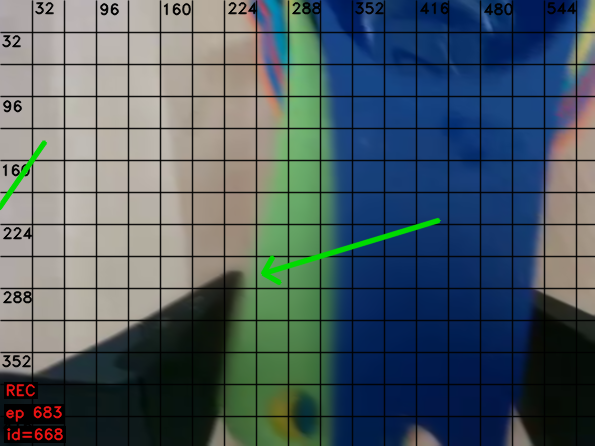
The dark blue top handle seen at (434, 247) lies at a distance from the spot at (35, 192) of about 15.8 cm.
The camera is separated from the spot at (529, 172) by 7.6 cm.
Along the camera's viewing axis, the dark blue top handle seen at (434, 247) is 7.7 cm out.
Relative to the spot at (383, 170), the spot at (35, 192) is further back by 8.7 cm.
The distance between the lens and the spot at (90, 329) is 14.8 cm.
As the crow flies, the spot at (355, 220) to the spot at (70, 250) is 12.4 cm.
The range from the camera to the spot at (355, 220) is 8.0 cm.
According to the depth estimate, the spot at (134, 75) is 17.3 cm from the camera.
